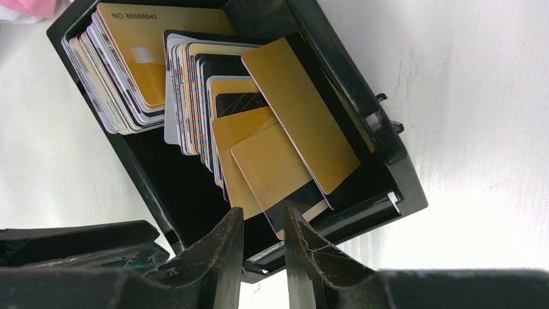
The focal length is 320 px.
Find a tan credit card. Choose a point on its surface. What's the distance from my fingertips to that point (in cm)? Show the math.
Where the fingertips would meet: pixel (262, 212), depth ≈ 15.0 cm
Tan credit card: pixel (273, 65), depth ≈ 16.3 cm
Ahead = object depth - fingertip depth = 16.3 - 15.0 = 1.3 cm
Right of the fingertips ≈ 0.5 cm
Down from the fingertips ≈ -7.4 cm
Total distance = sqrt(ahead^2 + right^2 + down^2) = sqrt(1.3^2 + 0.5^2 + (-7.4)^2) = 7.5 cm
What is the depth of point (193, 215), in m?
0.168
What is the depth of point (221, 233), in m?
0.107
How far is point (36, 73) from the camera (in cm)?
26.2
